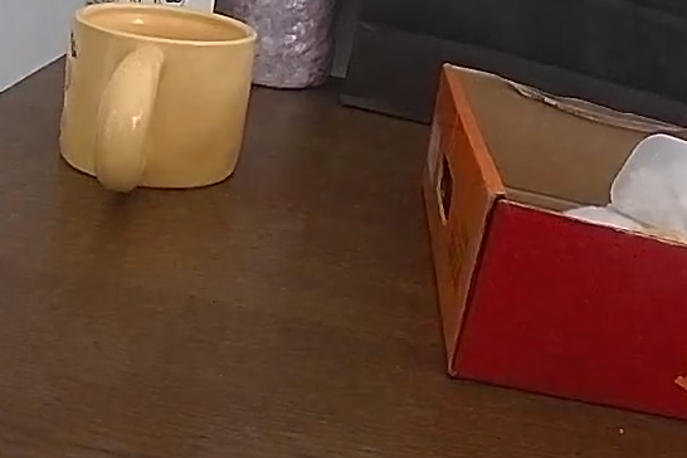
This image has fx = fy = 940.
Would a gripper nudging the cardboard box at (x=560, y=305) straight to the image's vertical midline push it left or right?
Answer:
left
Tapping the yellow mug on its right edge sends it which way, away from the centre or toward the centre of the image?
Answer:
away from the centre
